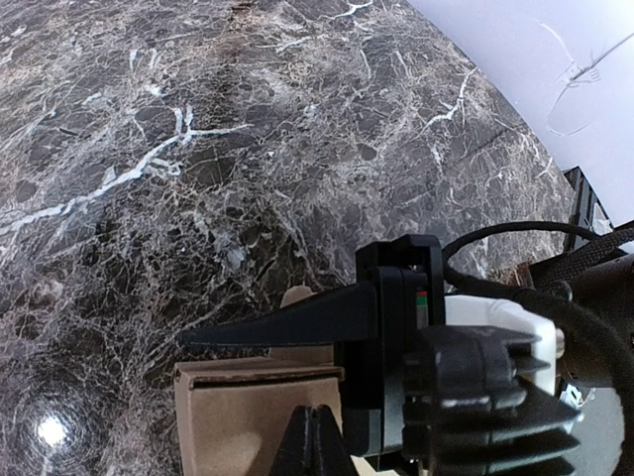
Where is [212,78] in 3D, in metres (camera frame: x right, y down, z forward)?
(-0.073, -0.122, 0.233)

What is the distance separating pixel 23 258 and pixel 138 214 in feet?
0.258

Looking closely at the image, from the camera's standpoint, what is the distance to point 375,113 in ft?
0.917

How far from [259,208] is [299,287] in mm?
58

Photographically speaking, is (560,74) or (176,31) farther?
(560,74)

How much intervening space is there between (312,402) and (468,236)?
0.219m

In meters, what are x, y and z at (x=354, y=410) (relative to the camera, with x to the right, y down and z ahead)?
(0.017, 0.062, 0.113)

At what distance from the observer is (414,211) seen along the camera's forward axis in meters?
0.258

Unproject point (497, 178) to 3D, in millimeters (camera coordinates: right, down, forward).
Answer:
(200, -65, 318)

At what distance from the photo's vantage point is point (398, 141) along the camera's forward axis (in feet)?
0.911

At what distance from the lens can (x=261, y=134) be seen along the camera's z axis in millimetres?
231

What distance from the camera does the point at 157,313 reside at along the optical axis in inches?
6.78

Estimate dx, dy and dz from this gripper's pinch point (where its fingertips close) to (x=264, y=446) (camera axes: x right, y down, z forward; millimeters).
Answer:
(-17, 13, 3)

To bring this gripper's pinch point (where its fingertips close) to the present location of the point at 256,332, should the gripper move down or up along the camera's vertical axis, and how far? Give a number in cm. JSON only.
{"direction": "up", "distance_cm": 2.3}

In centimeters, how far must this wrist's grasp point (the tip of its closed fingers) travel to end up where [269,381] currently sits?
1.9

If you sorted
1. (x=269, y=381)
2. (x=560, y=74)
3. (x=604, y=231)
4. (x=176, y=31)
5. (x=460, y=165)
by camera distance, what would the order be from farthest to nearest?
1. (x=604, y=231)
2. (x=560, y=74)
3. (x=460, y=165)
4. (x=176, y=31)
5. (x=269, y=381)

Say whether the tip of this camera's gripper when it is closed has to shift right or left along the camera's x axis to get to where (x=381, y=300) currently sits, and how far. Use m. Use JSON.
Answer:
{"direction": "right", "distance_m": 0.023}

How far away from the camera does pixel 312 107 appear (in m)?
0.256

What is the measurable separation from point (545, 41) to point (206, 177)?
1.645 feet

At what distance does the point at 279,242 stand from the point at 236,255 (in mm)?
29

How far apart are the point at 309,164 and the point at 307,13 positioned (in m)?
0.191

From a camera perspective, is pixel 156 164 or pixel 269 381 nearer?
pixel 269 381

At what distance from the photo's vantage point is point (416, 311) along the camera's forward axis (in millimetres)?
117

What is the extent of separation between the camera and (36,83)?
0.179 m

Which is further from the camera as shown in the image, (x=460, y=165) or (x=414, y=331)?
(x=460, y=165)

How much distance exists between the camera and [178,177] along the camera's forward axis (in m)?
0.201

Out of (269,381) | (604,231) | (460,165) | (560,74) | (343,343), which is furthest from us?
(604,231)
